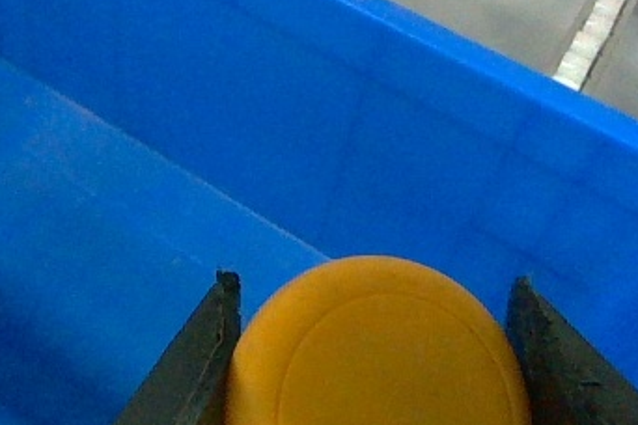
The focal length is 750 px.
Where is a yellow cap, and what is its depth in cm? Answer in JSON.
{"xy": [379, 424], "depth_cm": 7.9}
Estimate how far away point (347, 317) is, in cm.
8.4
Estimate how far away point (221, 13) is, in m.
0.331
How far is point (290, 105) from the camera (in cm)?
34.1
